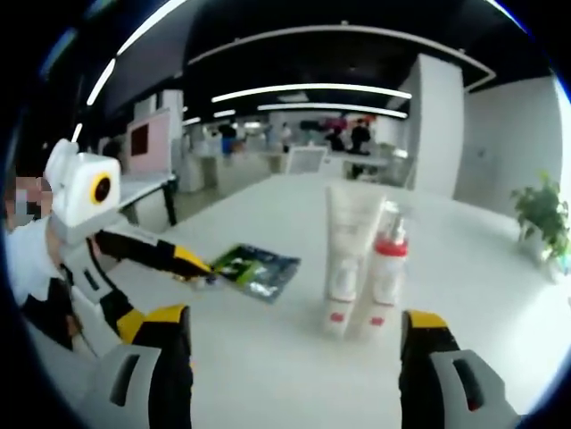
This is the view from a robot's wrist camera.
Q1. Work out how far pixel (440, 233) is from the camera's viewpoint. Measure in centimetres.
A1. 47.3 cm

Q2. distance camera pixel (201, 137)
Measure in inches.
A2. 133.5 in

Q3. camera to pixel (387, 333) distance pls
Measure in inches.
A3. 8.3 in

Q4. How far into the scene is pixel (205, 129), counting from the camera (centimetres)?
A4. 344.8 cm

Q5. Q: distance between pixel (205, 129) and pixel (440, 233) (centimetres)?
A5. 439.5 cm

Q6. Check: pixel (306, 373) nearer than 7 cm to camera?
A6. no

